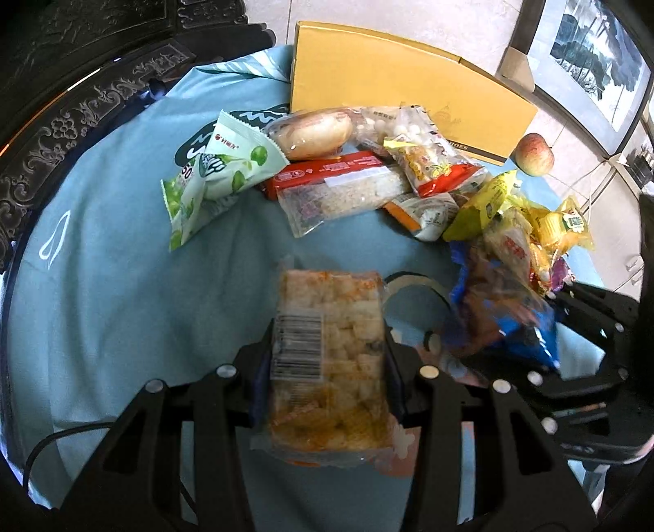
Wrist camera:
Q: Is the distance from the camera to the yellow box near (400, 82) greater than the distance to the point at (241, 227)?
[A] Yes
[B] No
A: A
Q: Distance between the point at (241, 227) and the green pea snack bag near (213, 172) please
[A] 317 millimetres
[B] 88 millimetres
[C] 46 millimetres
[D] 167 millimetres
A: C
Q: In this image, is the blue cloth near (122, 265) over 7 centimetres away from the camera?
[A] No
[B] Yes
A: B
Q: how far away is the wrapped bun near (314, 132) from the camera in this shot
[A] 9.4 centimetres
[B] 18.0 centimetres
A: B
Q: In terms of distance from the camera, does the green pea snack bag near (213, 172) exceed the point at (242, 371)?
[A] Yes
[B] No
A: A
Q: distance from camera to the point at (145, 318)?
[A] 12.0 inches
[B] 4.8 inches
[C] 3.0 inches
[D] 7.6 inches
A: B
